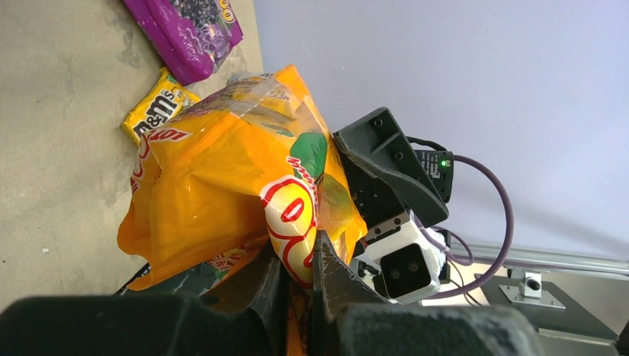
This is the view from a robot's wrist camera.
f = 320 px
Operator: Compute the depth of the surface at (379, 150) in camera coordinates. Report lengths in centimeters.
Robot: 23.3 cm.
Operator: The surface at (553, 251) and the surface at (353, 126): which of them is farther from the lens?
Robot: The surface at (553, 251).
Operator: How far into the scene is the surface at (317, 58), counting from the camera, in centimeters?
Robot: 69.8 cm.
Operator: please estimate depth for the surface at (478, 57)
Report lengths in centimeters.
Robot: 61.2 cm.
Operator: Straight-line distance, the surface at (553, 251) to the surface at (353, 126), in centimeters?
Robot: 82.9 cm.
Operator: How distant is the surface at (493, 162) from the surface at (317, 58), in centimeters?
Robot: 45.6 cm.
